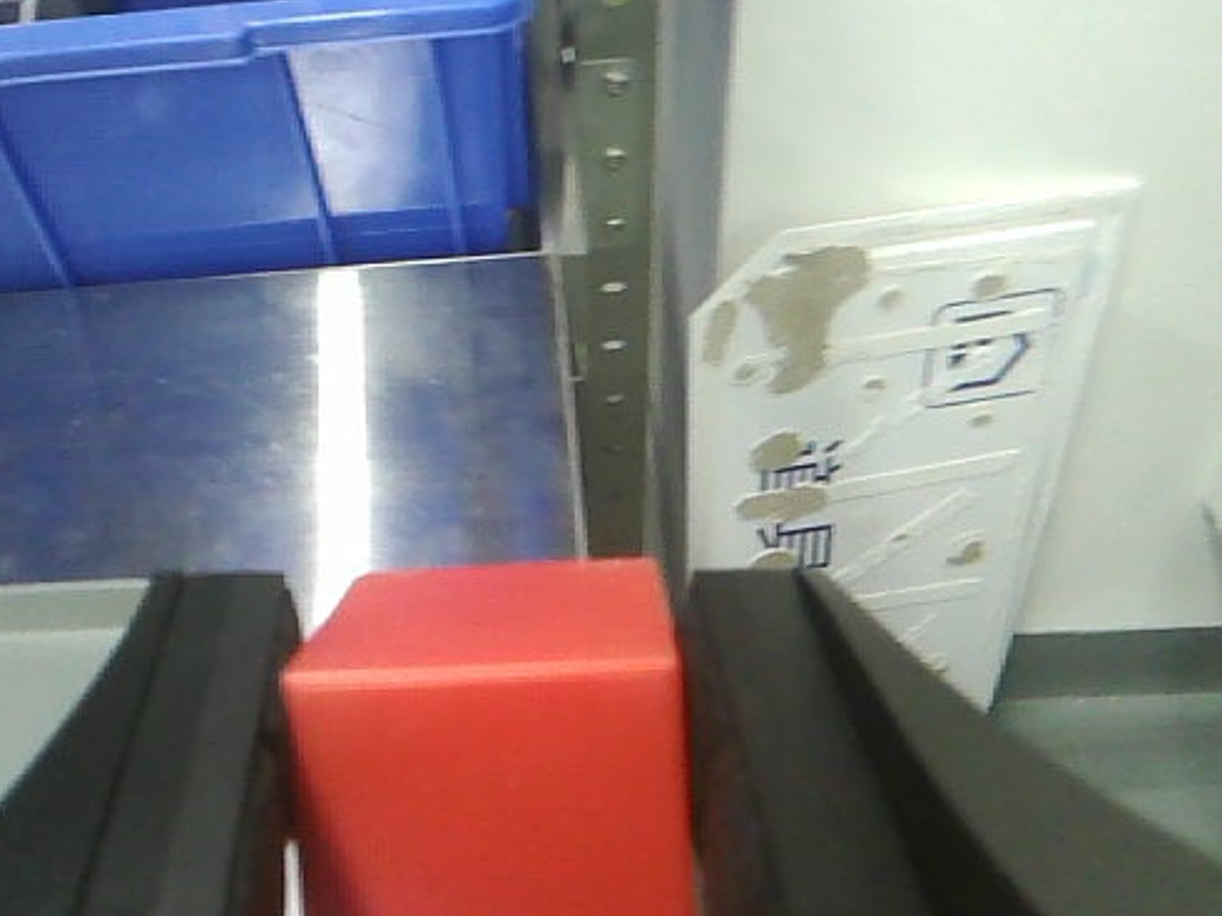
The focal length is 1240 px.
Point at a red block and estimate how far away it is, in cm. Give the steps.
Pixel: (484, 713)
Opposite edges: (297, 780), (685, 757)
Span in pixels = sqrt((685 - 297)^2 + (780 - 757)^2) = 389 px
Physical span: about 3.1 cm
Depth = focal length * physical span / span in pixels = 1240 * 3.1 / 389 = 9.9 cm
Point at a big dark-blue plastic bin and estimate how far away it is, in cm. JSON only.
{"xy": [297, 95], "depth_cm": 52.8}
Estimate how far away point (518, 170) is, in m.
0.595
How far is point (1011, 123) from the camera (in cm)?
79.6
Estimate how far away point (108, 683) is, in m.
0.096
